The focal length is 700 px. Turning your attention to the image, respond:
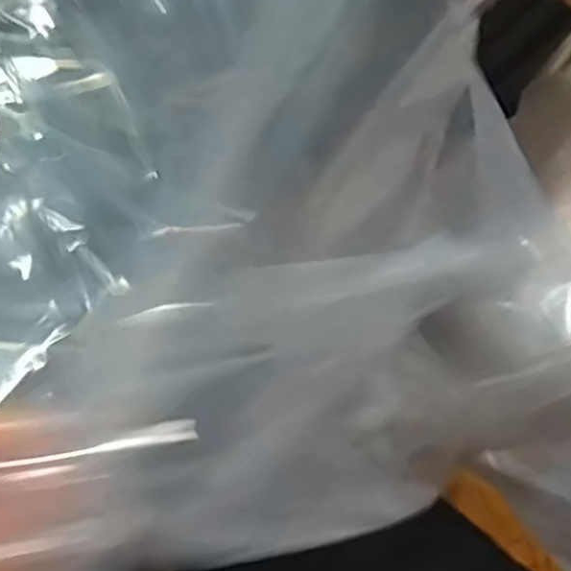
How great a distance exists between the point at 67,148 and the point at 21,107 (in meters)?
0.039

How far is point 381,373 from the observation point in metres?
0.612

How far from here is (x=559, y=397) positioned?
2.588ft

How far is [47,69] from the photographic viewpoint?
0.396 meters

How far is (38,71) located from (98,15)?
5.0cm

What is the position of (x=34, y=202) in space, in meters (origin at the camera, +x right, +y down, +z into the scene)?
(-0.143, -0.047, 0.378)

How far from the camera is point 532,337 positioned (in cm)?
79.7

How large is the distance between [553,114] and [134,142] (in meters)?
0.572

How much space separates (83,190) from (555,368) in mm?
586

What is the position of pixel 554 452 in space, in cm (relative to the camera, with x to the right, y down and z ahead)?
(27.9, 17.4, 79.2)

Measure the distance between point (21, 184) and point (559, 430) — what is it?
2.076 ft

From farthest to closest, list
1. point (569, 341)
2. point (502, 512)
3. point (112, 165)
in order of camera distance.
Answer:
point (569, 341) → point (502, 512) → point (112, 165)

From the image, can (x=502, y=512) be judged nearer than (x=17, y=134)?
No

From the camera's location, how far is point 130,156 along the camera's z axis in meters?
0.379

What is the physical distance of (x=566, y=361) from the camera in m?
0.785

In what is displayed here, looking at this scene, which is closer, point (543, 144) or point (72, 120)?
point (72, 120)

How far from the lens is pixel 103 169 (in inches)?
15.00

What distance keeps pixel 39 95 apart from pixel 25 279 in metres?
0.114

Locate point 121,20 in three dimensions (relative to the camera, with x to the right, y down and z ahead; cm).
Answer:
(-9.8, -15.8, 39.7)

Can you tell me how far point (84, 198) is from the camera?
0.378m

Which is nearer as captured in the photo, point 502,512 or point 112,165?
point 112,165

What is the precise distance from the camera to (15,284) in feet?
1.173

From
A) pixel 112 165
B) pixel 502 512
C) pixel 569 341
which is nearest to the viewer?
pixel 112 165
